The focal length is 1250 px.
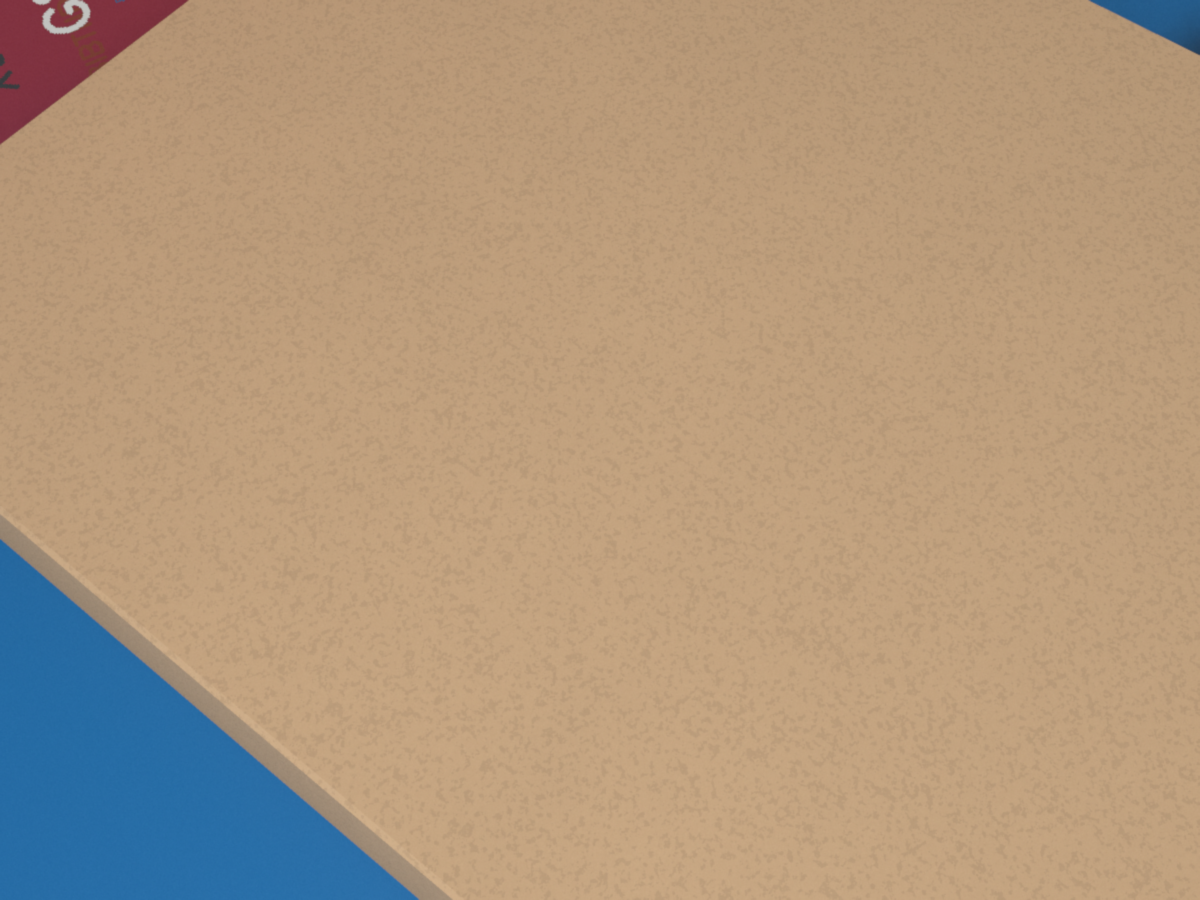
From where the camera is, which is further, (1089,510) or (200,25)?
(200,25)

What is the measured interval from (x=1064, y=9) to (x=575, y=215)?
9.5cm

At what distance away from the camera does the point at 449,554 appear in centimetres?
16.6

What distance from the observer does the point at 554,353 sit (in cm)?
18.1

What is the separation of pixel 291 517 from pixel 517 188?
0.063 meters

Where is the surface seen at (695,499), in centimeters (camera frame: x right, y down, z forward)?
(1.3, 0.7, 17.0)

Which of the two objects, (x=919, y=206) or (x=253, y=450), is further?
(x=919, y=206)

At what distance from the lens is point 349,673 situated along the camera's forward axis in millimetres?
158

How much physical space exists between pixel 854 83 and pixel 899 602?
3.57 inches

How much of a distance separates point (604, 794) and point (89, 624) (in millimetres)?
133

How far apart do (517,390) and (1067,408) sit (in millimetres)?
78

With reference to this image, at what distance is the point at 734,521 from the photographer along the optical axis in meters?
0.169

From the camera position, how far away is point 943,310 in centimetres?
18.5

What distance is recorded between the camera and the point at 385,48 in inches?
8.20

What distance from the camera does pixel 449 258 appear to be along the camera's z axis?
0.188 meters

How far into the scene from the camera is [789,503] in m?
0.170

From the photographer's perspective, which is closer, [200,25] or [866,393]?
[866,393]

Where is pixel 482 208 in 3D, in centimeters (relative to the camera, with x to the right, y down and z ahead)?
(-1.8, -3.7, 19.3)

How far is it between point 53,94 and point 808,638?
8.99 inches

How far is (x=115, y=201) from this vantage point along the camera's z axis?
7.59 inches

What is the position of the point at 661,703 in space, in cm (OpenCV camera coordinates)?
(0.8, 3.2, 15.7)
